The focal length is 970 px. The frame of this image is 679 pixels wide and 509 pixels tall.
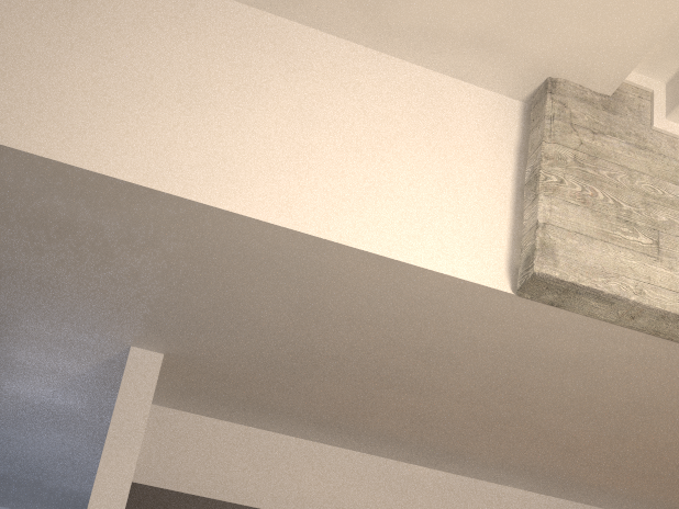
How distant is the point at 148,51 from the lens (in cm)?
330

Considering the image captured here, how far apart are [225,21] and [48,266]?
1076 millimetres

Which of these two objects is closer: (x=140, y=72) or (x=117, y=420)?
(x=140, y=72)

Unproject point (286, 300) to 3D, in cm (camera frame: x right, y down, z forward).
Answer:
(-19, 17, 356)

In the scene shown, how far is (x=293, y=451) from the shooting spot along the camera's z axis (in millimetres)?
4772

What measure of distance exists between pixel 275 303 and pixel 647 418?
167 centimetres

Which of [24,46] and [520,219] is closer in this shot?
[24,46]

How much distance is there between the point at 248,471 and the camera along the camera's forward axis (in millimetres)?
4665

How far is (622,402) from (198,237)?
1.85 m

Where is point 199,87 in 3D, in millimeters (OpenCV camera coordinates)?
(-451, -539, 3289)

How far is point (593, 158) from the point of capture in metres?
3.41

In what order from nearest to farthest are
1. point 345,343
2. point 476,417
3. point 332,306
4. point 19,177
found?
point 19,177 → point 332,306 → point 345,343 → point 476,417

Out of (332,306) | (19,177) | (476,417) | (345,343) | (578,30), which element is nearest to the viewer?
(19,177)

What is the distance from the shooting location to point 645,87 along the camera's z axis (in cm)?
362

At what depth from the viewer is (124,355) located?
4228 millimetres

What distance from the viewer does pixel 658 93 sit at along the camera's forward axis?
3.62 m

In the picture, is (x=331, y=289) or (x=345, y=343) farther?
(x=345, y=343)

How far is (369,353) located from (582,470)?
149cm

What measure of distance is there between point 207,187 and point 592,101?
143cm

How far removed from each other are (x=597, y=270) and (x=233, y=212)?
1.20m

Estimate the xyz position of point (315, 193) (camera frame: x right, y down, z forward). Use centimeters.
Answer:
(-7, -20, 323)

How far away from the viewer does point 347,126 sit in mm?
3390

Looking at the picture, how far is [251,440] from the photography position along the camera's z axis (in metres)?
4.74
